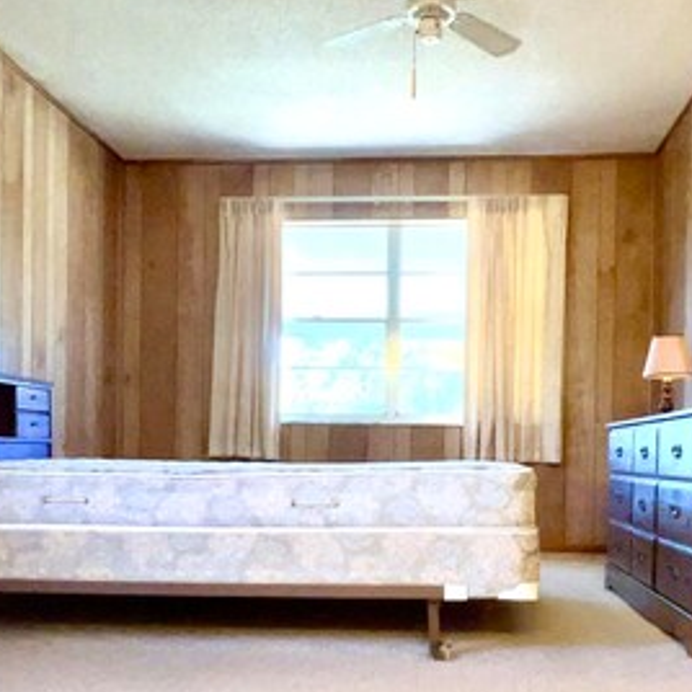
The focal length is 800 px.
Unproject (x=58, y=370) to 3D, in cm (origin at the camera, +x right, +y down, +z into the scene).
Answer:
(-176, 19, 499)

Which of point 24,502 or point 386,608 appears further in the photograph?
point 386,608

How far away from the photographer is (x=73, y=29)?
419 cm

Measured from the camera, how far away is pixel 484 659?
2368 mm

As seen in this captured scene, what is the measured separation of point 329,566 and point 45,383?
7.64ft

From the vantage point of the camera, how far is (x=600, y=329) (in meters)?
5.57

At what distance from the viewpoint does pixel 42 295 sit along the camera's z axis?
4.82 metres

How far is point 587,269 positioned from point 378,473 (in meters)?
3.54

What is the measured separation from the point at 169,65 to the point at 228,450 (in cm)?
252

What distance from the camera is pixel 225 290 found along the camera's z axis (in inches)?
231

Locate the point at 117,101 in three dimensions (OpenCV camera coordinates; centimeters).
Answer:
(-134, -139, 504)

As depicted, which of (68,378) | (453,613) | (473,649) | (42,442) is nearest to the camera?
(473,649)

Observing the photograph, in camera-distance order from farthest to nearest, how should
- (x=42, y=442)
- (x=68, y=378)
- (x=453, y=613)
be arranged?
(x=68, y=378), (x=42, y=442), (x=453, y=613)

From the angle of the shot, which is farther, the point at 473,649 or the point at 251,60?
the point at 251,60

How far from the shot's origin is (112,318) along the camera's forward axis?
5845 millimetres

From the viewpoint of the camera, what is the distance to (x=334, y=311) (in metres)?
5.87

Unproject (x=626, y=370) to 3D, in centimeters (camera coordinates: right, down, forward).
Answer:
(195, 20, 550)

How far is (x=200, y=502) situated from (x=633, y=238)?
13.2 feet

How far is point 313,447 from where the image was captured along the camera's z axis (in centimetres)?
569

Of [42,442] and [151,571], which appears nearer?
[151,571]

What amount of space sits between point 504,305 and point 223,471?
330 cm

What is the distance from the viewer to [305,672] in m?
2.25

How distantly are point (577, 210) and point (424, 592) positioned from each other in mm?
3881
